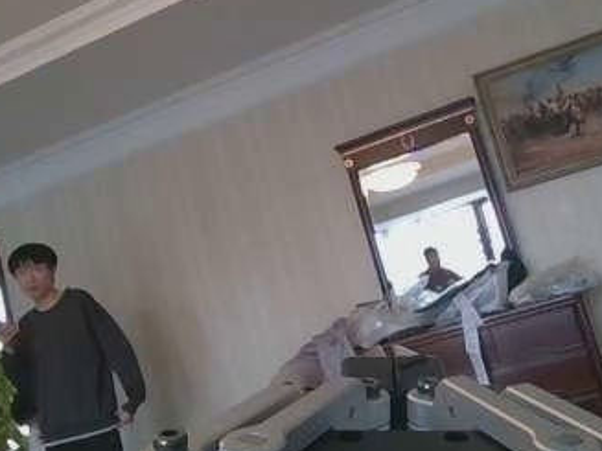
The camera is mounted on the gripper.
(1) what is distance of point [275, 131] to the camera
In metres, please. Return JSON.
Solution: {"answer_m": 3.96}
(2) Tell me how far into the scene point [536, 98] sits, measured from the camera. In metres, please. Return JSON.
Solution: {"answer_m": 3.42}
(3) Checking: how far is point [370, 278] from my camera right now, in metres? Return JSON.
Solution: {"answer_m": 3.74}
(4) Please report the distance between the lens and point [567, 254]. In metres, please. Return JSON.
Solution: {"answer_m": 3.36}
